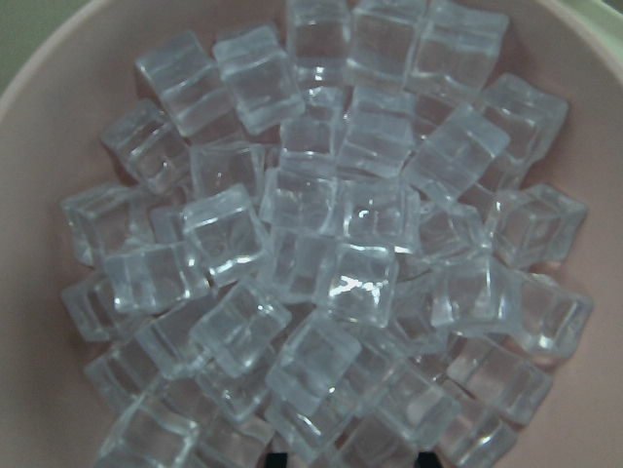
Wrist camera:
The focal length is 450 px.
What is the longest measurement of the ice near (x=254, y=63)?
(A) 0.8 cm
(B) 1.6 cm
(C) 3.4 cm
C
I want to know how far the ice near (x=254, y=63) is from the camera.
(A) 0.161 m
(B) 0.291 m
A
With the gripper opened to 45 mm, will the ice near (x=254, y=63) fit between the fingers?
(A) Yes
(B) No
A
